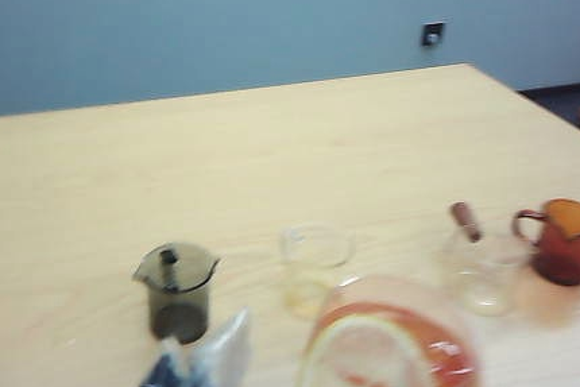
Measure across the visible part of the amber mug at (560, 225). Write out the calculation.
Physical size ≈ 7.5 cm
Edge pixels: (537, 270), (575, 200)
Apparent size = √((575 − 537)² + (270 − 200)²) = 80 px
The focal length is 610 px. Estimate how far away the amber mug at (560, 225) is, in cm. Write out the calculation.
Depth = focal length × physical size / apparent size = 610 × 7.5 / 80 = 57.2 cm
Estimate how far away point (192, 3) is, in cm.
182.9
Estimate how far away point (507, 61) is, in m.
2.543
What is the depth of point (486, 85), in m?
0.966
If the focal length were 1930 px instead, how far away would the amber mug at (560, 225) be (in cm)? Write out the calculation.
Depth = focal length × physical size / apparent size = 1930 × 7.5 / 80 = 180.9 cm
